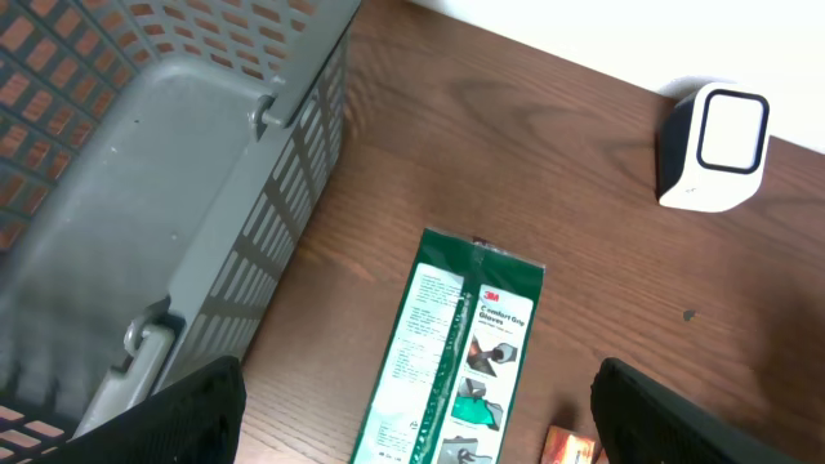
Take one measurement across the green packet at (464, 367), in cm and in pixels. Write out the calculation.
Physical span ≈ 13.6 cm
Edge pixels: (388, 344), (517, 383)
Span in the image = √((517 - 388)² + (383 - 344)²) = 135 px
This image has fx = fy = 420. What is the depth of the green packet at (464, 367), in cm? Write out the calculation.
Depth = focal length · physical span / span in the image = 420 · 13.6 / 135 = 42.3 cm
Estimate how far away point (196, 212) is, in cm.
42.1
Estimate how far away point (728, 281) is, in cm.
47.8
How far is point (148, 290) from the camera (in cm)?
39.9
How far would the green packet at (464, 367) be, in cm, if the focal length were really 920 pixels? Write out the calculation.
Depth = focal length · physical span / span in the image = 920 · 13.6 / 135 = 92.7 cm
